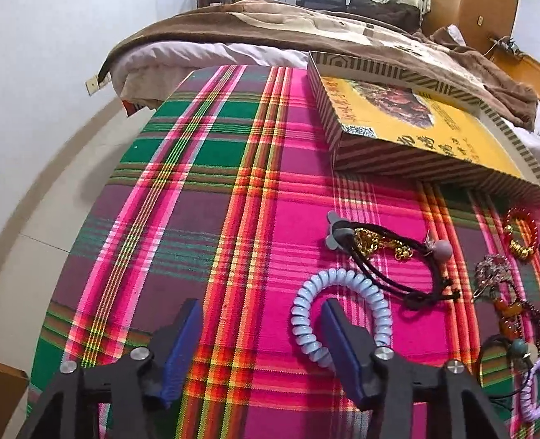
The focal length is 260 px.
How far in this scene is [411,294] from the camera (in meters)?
0.124

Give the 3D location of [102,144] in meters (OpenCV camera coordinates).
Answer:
(-0.842, -0.394, 1.065)

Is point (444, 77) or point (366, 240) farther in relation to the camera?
point (444, 77)

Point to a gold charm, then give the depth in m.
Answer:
(403,251), 0.145 m

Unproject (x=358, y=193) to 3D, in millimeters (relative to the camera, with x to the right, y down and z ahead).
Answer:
(64, -19, 178)

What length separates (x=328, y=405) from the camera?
0.307 feet

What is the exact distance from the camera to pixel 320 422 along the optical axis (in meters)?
0.088

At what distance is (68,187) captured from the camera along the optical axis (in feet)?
2.897

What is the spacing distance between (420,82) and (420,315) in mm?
368

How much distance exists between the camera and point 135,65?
54.1cm

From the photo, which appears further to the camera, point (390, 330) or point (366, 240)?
point (366, 240)

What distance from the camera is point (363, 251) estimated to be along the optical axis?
14.5 centimetres

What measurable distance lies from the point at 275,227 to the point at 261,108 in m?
0.153

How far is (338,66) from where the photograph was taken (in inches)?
12.42

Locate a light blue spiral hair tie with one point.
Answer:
[344, 312]

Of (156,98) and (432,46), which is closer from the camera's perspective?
(156,98)

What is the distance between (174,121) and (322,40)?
0.662 m

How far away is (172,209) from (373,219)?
5.28 inches

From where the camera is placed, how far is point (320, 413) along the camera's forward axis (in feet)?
0.299
